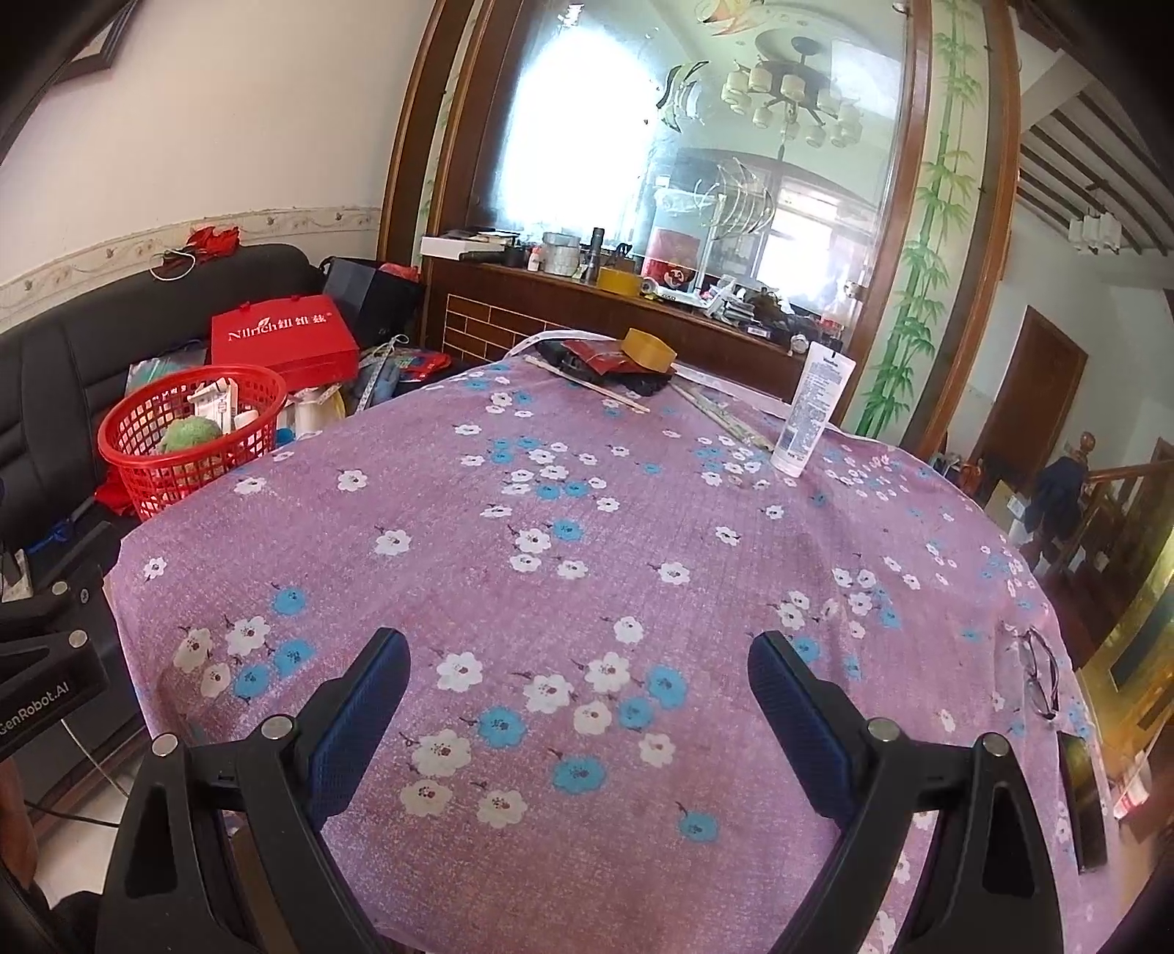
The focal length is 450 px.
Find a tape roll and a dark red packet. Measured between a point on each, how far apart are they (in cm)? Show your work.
Tape roll: pixel (650, 351), depth ≈ 57.9 cm
Dark red packet: pixel (599, 360), depth ≈ 55.7 cm
Gap in the image plane ≈ 7.4 cm
Depth gap = 57.9 - 55.7 = 2.2 cm
Straight-line distance = √(gap in the image plane² + depth gap²) = √(7.4² + 2.2²) = 7.7 cm
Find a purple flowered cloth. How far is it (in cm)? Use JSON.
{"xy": [587, 557], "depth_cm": 30.0}
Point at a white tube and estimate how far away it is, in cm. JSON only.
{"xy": [811, 410], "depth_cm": 46.4}
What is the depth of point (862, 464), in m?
0.63
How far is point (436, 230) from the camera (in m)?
1.15
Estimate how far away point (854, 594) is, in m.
0.32
